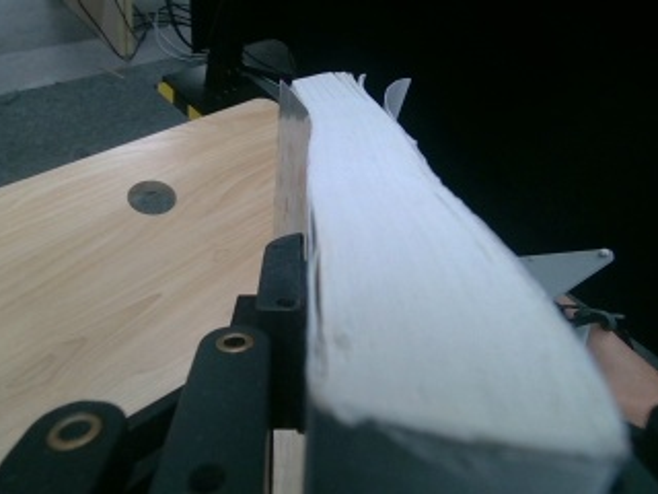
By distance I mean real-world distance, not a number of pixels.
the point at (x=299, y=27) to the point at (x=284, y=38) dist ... 0.1 meters.
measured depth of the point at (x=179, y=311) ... 0.4 meters.
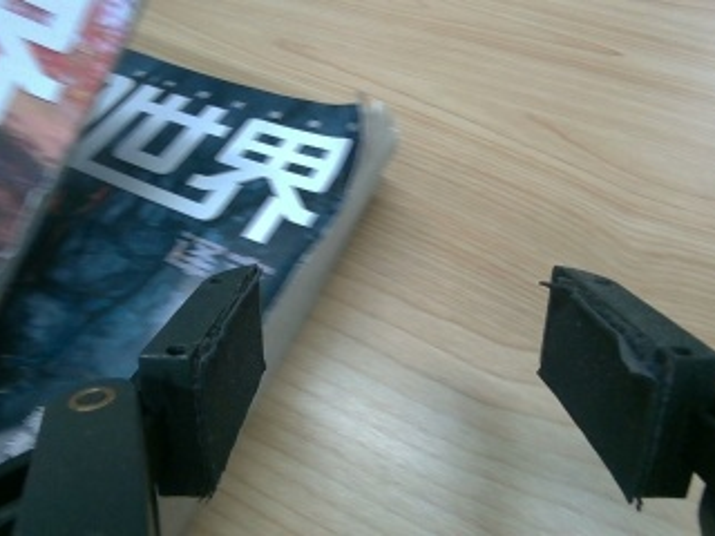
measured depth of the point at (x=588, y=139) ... 0.2 meters.
